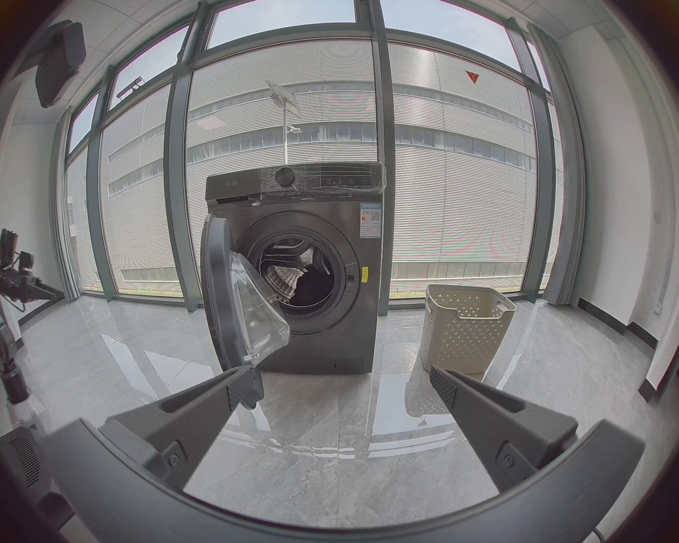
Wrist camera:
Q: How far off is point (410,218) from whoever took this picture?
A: I'd say 114.2 cm.
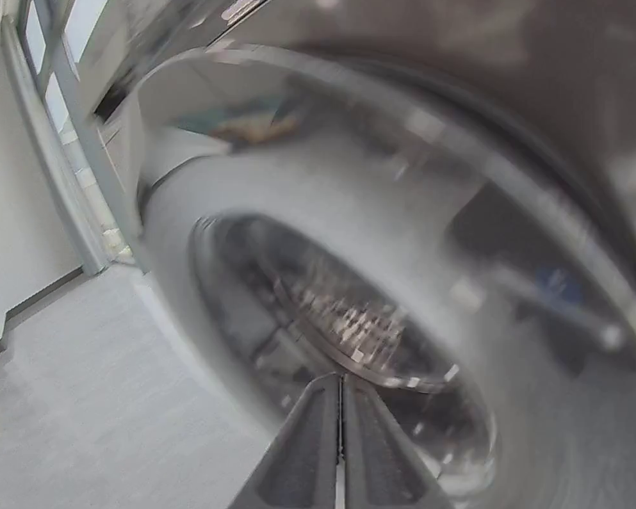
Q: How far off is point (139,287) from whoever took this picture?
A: I'd say 222.3 cm.
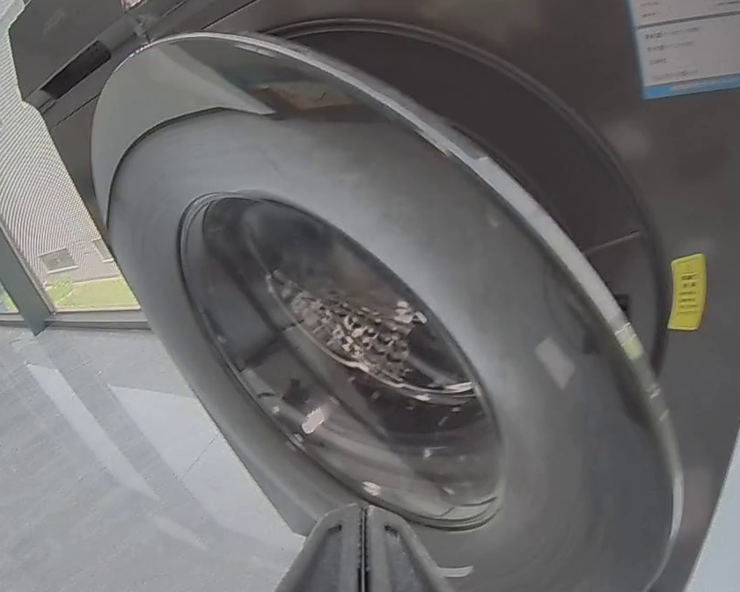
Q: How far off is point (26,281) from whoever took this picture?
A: I'd say 204.1 cm.
